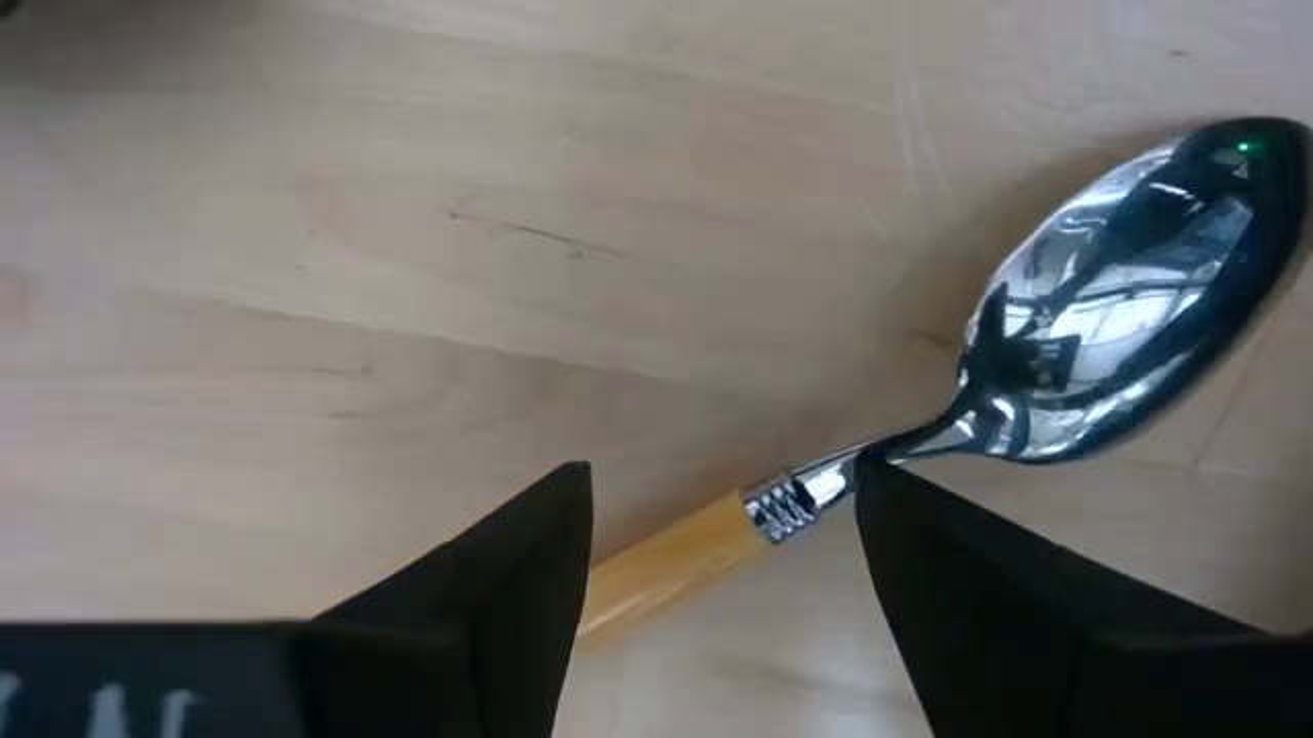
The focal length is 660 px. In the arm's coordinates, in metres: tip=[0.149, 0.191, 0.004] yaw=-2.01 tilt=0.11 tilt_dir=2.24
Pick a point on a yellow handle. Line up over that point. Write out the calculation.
Yellow handle: pixel (667, 564)
Spot straight below the gripper: (725, 457)
Error right in the image ≈ -0.010 m
Error up in the image ≈ -0.018 m
Image right, in the arm's axes = (cos(yaw), sin(yaw)) = (cos(-2.01), sin(-2.01)) = (-0.425, -0.905)
Image up, in the arm's axes = (-sin(yaw), cos(yaw)) = (0.905, -0.425)
Move = error right · image right + error up · image up = -0.010 · (-0.425, -0.905) + (-0.018) · (0.905, -0.425) = (-0.012, 0.017) m
Goal = tip + move = (0.149, 0.191) + (-0.012, 0.017) = (0.137, 0.208) m
Length of the move = √((-0.012)² + 0.017²) = 0.021 m
Already lined up (within 0.02 m)? 0.021 ≥ 0.02, so no
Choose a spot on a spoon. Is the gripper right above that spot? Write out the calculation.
Spoon: pixel (1088, 228)
Spot straight below the gripper: (725, 457)
Error right in the image ≈ 0.050 m
Error up in the image ≈ 0.041 m
Image right, in the arm's axes = (cos(yaw), sin(yaw)) = (cos(-2.01), sin(-2.01)) = (-0.425, -0.905)
Image up, in the arm's axes = (-sin(yaw), cos(yaw)) = (0.905, -0.425)
Move = error right · image right + error up · image up = 0.050 · (-0.425, -0.905) + 0.041 · (0.905, -0.425) = (0.016, -0.063) m
Goal = tip + move = (0.149, 0.191) + (0.016, -0.063) = (0.165, 0.128) m
Length of the move = √(0.016² + (-0.063)²) = 0.065 m
Lined up (within 0.02 m)? 0.065 ≥ 0.02, so no
